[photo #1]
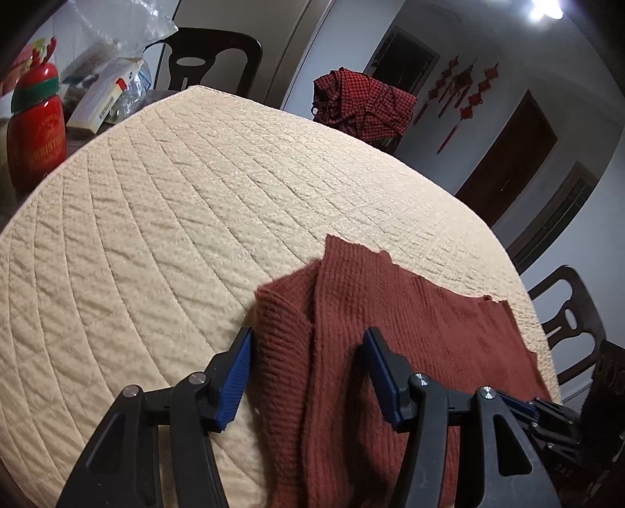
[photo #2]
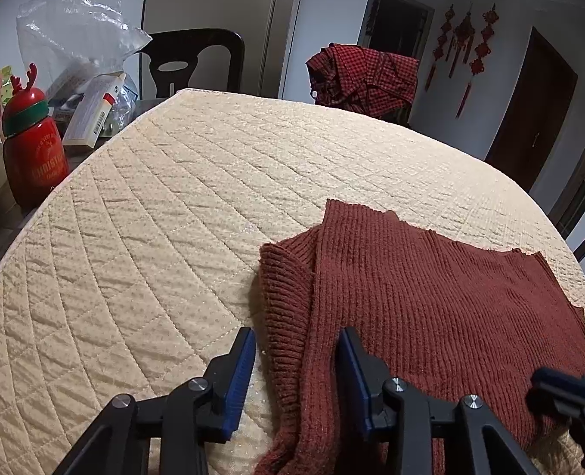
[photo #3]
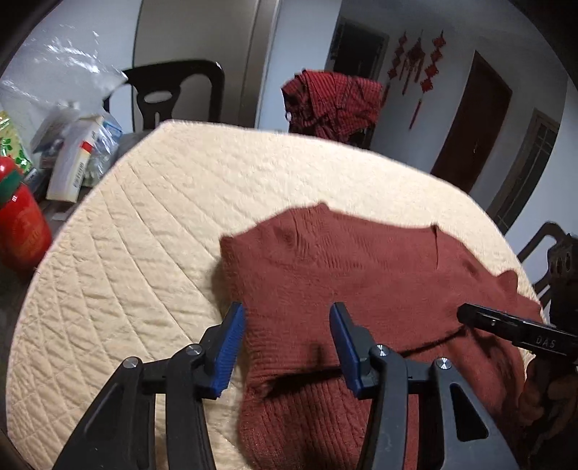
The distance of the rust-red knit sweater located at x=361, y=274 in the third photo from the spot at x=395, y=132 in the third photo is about 294.3 cm.
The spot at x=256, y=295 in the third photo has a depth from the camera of 14.1 cm.
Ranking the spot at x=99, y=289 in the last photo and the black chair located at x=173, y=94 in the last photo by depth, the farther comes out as the black chair located at x=173, y=94 in the last photo.
